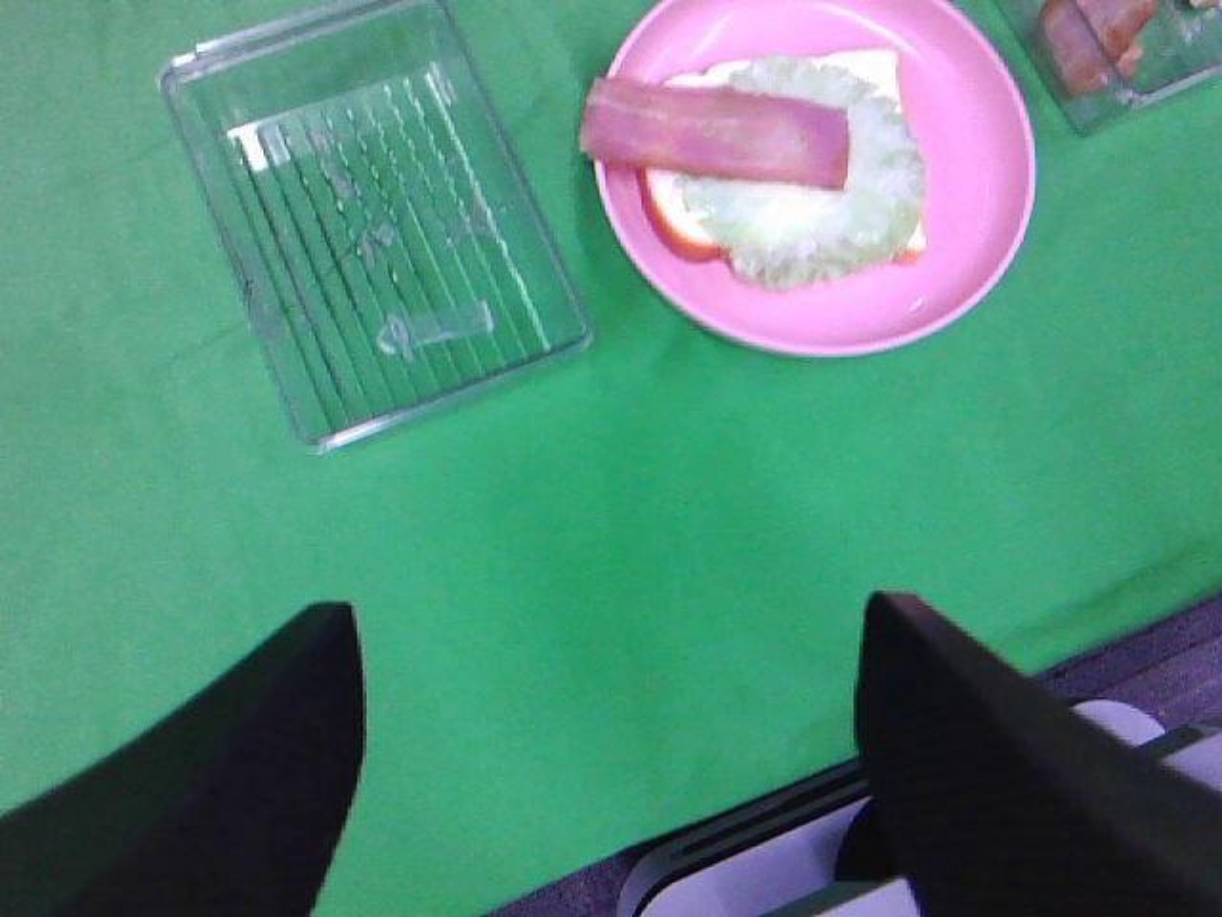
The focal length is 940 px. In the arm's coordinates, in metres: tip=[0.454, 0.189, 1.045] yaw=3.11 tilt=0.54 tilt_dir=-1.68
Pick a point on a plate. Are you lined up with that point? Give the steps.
Plate: at (965, 106)
Going straight down, the gripper lands at: (559, 605)
Offset right in the picture ≈ 0.197 m
Offset up in the picture ≈ 0.248 m
Picture right, in the arm's axes = (cos(yaw), sin(yaw)) = (cos(3.11), sin(3.11)) = (-1.000, 0.032)
Picture up, in the arm's axes = (-sin(yaw), cos(yaw)) = (-0.032, -1.000)
Move = offset right * picture right + offset up * picture up = 0.197 * (-1.000, 0.032) + 0.248 * (-0.032, -1.000) = (-0.205, -0.242) m
New position = tip + move = (0.454, 0.189) + (-0.205, -0.242) = (0.249, -0.053) m
Distance to move = sqrt((-0.205)^2 + (-0.242)^2) = 0.317 m
Lined up (within 0.02 m)? 0.317 >= 0.02, so no
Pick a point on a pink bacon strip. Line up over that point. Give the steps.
Pink bacon strip: at (718, 132)
Going straight down, the gripper lands at: (559, 605)
Offset right in the picture ≈ 0.069 m
Offset up in the picture ≈ 0.218 m
Picture right, in the arm's axes = (cos(yaw), sin(yaw)) = (cos(3.11), sin(3.11)) = (-1.000, 0.032)
Picture up, in the arm's axes = (-sin(yaw), cos(yaw)) = (-0.032, -1.000)
Move = offset right * picture right + offset up * picture up = 0.069 * (-1.000, 0.032) + 0.218 * (-0.032, -1.000) = (-0.076, -0.216) m
New position = tip + move = (0.454, 0.189) + (-0.076, -0.216) = (0.378, -0.027) m
Distance to move = sqrt((-0.076)^2 + (-0.216)^2) = 0.229 m
Lined up already (within 0.02 m)? 0.229 >= 0.02, so no
